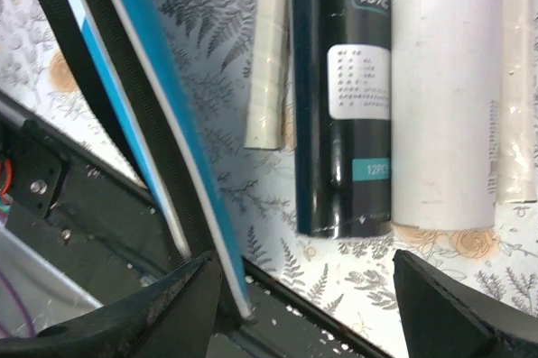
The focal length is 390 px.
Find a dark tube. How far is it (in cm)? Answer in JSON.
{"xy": [339, 18], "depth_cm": 23.2}
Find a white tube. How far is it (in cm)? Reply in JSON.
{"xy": [446, 22], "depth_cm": 21.6}
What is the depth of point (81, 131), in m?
0.379
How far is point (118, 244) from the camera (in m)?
0.380
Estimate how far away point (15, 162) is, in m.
0.396
